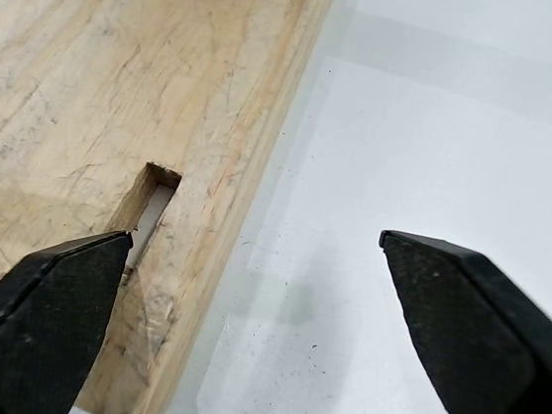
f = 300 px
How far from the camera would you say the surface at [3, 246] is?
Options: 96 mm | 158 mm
96 mm
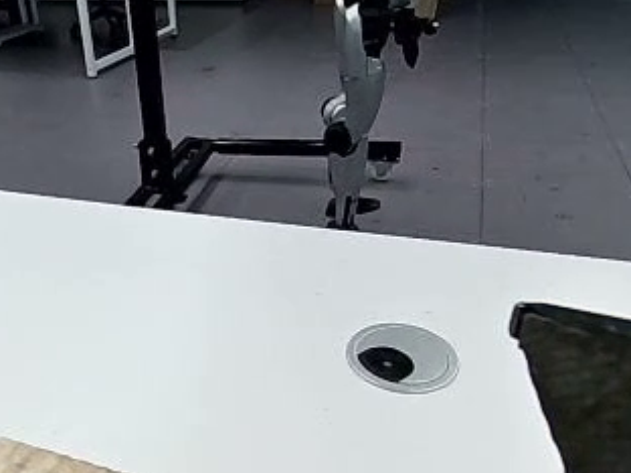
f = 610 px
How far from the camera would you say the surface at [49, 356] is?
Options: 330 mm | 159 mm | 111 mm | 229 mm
330 mm
